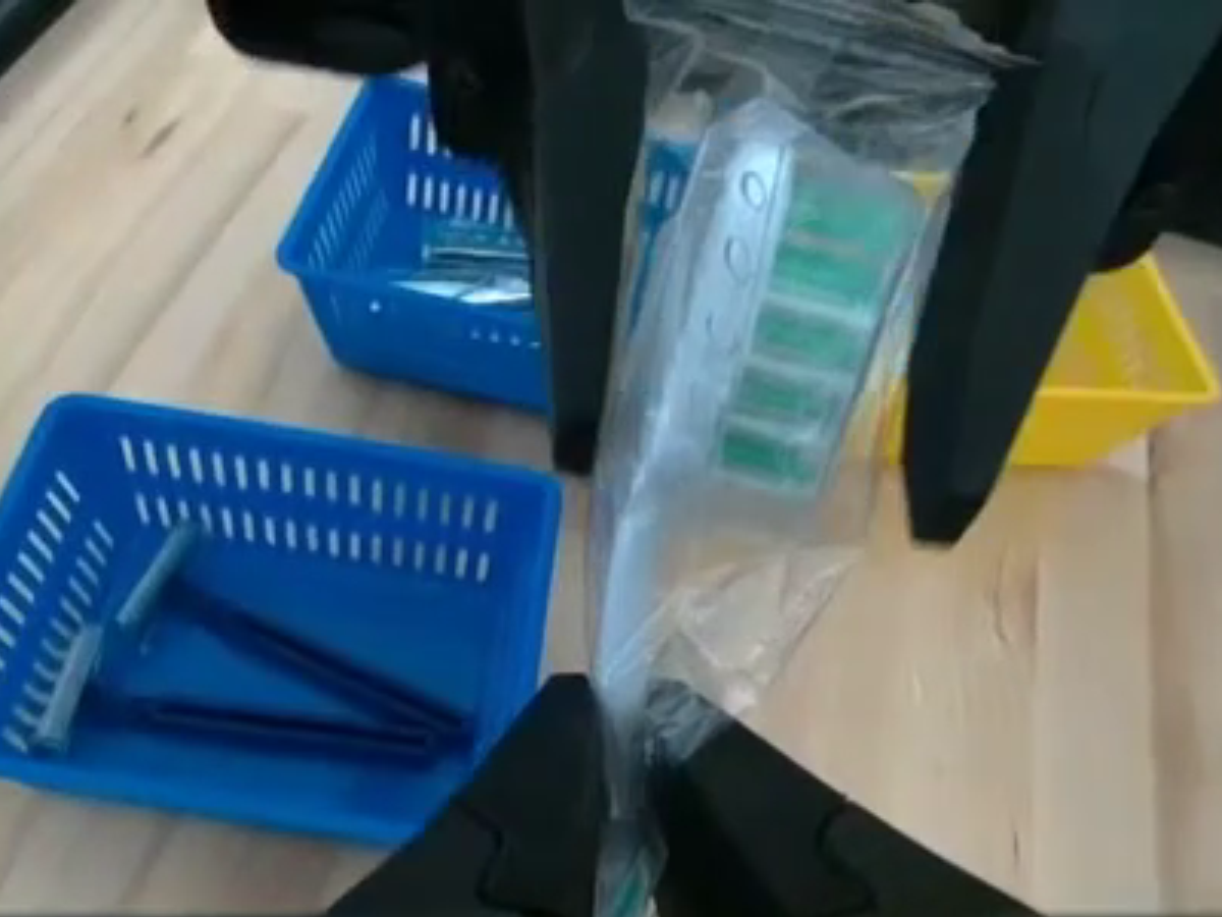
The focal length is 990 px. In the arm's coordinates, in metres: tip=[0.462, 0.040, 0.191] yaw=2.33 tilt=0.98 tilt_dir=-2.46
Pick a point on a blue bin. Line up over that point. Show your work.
Blue bin: pixel (233, 612)
Going straight down, the gripper lands at: (622, 732)
Offset right in the image ≈ -0.086 m
Offset up in the image ≈ 0.120 m
Image right, in the arm's axes = (cos(yaw), sin(yaw)) = (cos(2.33), sin(2.33)) = (-0.688, 0.725)
Image up, in the arm's axes = (-sin(yaw), cos(yaw)) = (-0.725, -0.688)
Move = offset right × image right + offset up × image up = -0.086 × (-0.688, 0.725) + 0.120 × (-0.725, -0.688) = (-0.028, -0.145) m
New position = tip + move = (0.462, 0.040) + (-0.028, -0.145) = (0.434, -0.105) m
Length of the move = √((-0.028)² + (-0.145)²) = 0.148 m
Lined up before moving (within 0.02 m)? 0.148 ≥ 0.02, so no
